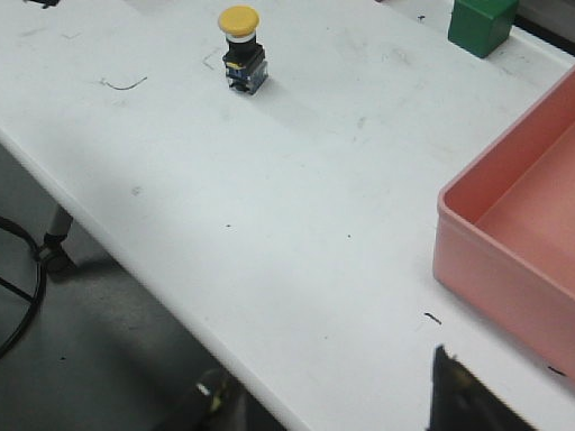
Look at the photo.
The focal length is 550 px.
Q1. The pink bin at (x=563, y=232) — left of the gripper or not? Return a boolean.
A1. false

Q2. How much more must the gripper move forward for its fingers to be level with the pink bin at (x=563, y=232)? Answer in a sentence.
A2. The fingertips would draw even with the pink bin at (x=563, y=232) after a forward move of 353 millimeters.

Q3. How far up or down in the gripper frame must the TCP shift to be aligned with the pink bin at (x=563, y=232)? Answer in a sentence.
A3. For the arm to point straight at the pink bin at (x=563, y=232), its up/down shift in the gripper frame is 76 millimeters down.

